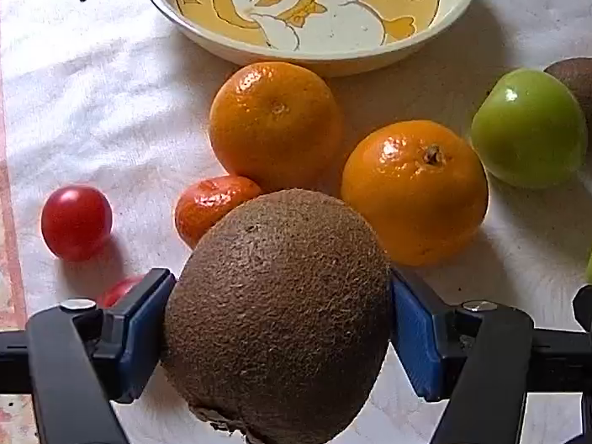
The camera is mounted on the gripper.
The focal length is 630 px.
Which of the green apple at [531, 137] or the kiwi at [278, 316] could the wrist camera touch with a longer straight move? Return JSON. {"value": "the green apple"}
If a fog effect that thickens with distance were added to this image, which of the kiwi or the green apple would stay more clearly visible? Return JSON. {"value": "the kiwi"}
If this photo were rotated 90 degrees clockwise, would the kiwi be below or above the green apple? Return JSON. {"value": "above"}
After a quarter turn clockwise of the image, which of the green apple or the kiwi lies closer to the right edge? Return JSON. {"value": "the green apple"}
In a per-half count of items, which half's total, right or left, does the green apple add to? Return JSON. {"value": "right"}
